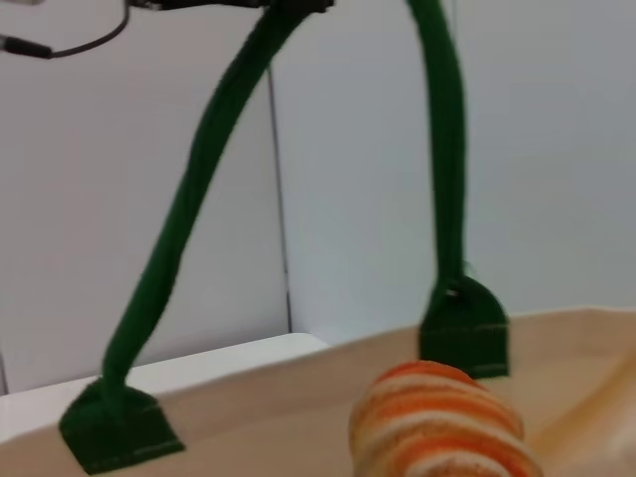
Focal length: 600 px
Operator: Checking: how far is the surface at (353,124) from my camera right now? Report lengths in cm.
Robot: Roughly 69.7cm from the viewpoint.
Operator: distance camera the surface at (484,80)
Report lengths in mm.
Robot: It's about 502mm away.
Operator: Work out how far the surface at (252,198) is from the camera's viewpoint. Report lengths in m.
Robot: Its depth is about 0.885m.
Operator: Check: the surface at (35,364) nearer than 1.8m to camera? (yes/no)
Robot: yes
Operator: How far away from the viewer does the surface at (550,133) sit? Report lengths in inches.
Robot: 17.9in or so.
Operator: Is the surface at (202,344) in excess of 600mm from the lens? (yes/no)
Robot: yes
